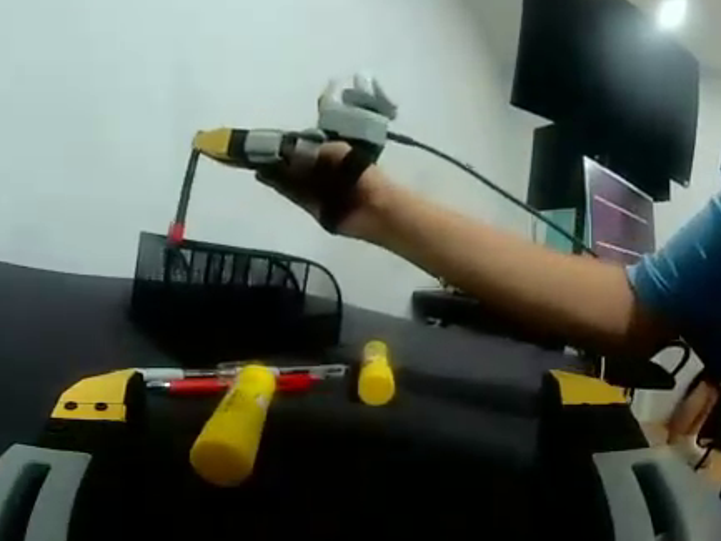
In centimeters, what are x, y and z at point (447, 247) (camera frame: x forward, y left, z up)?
(27.6, -6.9, 1.8)

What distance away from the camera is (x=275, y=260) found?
1.387 feet

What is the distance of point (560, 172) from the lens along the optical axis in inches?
41.98

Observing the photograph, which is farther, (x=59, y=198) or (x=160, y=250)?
(x=59, y=198)

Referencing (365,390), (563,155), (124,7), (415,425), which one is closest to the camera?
(415,425)

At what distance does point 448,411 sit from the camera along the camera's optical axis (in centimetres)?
27.1

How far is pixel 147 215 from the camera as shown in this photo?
539 millimetres

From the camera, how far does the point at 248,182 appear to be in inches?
27.83

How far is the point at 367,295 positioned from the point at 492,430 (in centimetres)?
90.2

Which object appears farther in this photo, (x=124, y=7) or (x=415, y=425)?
(x=124, y=7)

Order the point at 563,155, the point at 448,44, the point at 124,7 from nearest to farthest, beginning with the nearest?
1. the point at 124,7
2. the point at 563,155
3. the point at 448,44

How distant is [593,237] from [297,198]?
1.632 ft

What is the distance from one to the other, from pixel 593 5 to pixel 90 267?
1.07 metres

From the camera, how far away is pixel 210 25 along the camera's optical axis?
0.53 metres

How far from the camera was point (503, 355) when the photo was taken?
0.50 metres

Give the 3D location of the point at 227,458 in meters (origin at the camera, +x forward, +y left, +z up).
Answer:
(0.130, 0.055, -0.084)

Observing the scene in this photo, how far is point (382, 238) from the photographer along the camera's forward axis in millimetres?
297

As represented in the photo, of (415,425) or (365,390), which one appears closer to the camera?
(415,425)

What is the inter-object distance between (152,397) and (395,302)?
1.13 m

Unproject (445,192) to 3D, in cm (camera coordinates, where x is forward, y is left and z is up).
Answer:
(148.7, -37.5, 33.5)

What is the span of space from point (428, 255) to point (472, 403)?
142 millimetres

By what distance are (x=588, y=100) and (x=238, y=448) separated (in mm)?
731

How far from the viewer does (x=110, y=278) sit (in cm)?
48.5
